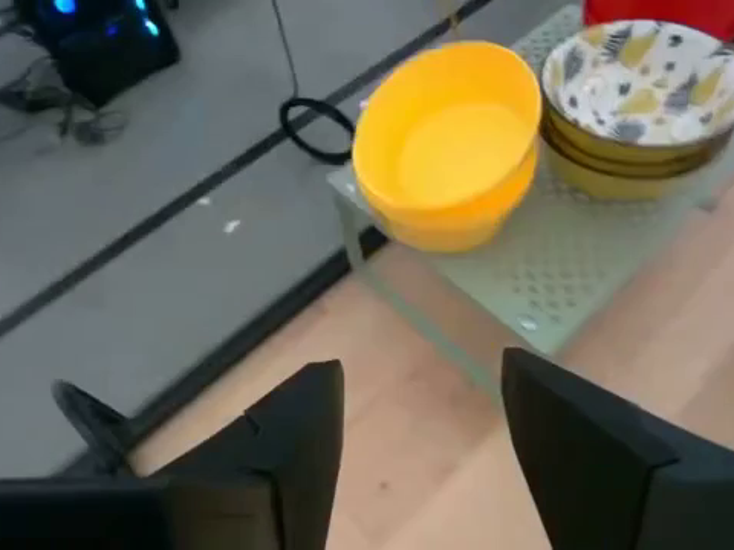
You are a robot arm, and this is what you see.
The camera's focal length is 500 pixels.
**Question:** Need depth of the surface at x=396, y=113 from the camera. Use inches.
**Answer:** 13.7

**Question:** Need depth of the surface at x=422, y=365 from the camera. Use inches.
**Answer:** 17.6

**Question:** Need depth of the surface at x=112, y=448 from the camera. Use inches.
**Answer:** 16.3

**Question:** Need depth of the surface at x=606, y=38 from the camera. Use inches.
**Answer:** 13.2

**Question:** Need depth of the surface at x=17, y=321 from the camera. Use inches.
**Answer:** 62.4

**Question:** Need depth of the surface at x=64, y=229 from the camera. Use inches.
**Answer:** 69.5

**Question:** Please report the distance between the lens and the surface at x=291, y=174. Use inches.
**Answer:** 69.3

